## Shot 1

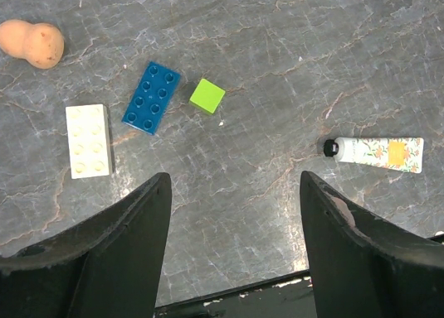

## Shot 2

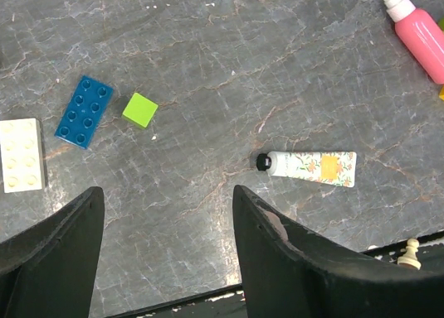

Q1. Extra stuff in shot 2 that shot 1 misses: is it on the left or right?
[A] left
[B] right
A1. B

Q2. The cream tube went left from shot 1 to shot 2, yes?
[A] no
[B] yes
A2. B

